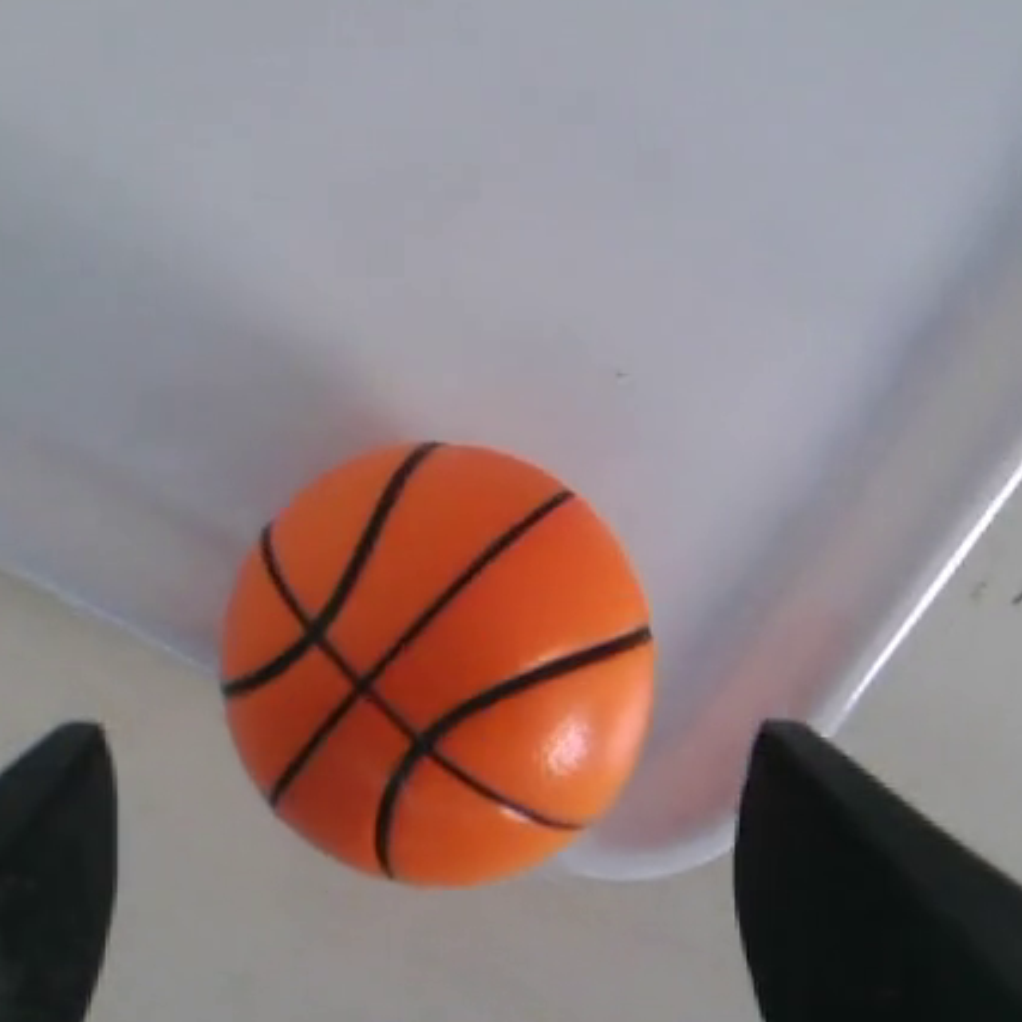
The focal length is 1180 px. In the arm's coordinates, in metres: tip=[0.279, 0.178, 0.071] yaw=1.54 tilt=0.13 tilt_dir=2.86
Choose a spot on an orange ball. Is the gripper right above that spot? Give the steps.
Orange ball: at (436, 666)
Where the gripper would land: (427, 734)
Error right in the picture ~ 0.001 m
Error up in the picture ~ 0.007 m
Picture right, in the arm's axes = (cos(yaw), sin(yaw)) = (cos(1.54), sin(1.54)) = (0.031, 1.000)
Picture up, in the arm's axes = (-sin(yaw), cos(yaw)) = (-1.000, 0.031)
Move = error right * picture right + error up * picture up = 0.001 * (0.031, 1.000) + 0.007 * (-1.000, 0.031) = (-0.007, 0.001) m
Goal = tip + move = (0.279, 0.178) + (-0.007, 0.001) = (0.272, 0.179) m
Distance to move = sqrt((-0.007)**2 + 0.001**2) = 0.007 m
Lined up (within 0.02 m)? 0.007 < 0.02, so yes
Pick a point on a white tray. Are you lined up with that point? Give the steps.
White tray: at (396, 235)
Where the gripper would land: (427, 734)
Error right in the picture ~ -0.004 m
Error up in the picture ~ 0.056 m
Picture right, in the arm's axes = (cos(yaw), sin(yaw)) = (cos(1.54), sin(1.54)) = (0.031, 1.000)
Picture up, in the arm's axes = (-sin(yaw), cos(yaw)) = (-1.000, 0.031)
Move = error right * picture right + error up * picture up = -0.004 * (0.031, 1.000) + 0.056 * (-1.000, 0.031) = (-0.056, -0.002) m
Goal = tip + move = (0.279, 0.178) + (-0.056, -0.002) = (0.223, 0.176) m
Distance to move = sqrt((-0.056)**2 + (-0.002)**2) = 0.056 m
Lined up (within 0.02 m)? 0.056 >= 0.02, so no
